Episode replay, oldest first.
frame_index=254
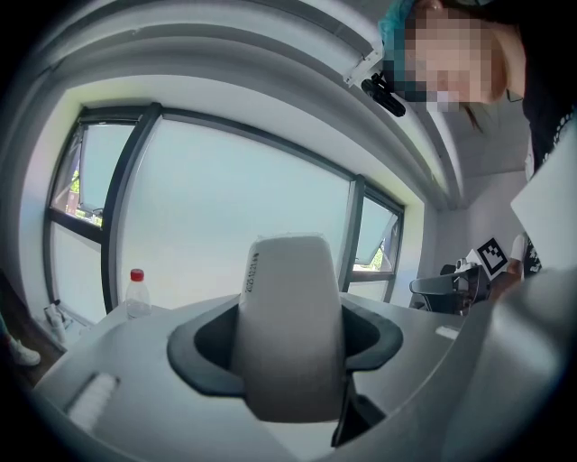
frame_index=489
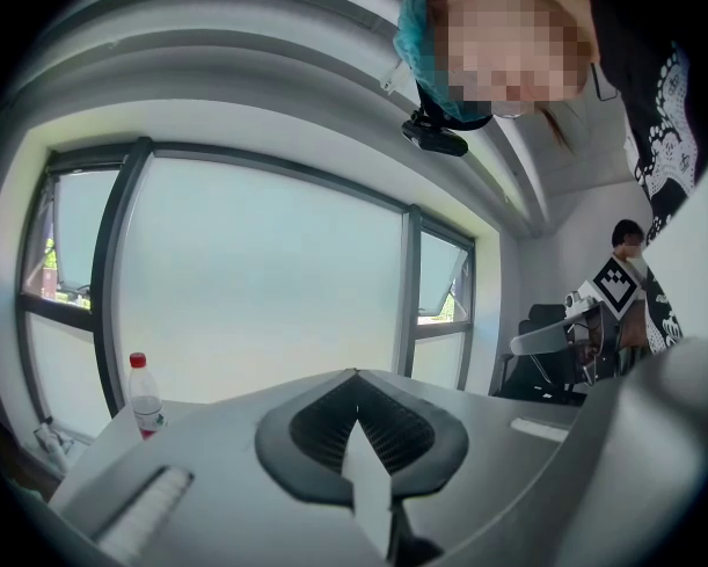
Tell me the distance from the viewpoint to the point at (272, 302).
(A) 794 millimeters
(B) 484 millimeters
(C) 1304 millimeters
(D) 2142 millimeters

A

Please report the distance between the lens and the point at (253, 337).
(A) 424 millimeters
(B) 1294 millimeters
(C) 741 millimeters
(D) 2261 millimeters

C

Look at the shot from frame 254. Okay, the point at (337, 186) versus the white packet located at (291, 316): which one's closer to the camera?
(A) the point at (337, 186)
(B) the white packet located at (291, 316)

B

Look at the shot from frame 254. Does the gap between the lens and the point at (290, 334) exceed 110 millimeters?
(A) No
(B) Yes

A

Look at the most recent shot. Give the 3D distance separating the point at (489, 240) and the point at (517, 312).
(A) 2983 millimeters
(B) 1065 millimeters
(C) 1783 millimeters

B

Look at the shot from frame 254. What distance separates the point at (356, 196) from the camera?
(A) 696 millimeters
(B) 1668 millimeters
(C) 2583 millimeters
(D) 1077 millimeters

D

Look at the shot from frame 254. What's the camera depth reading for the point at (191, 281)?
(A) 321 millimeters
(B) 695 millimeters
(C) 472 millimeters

B

